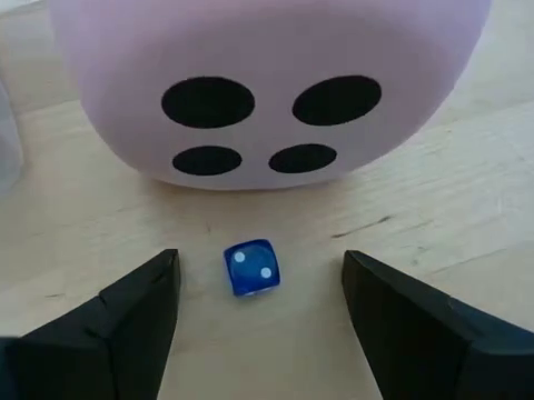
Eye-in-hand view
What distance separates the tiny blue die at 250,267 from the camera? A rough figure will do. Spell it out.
eleven centimetres
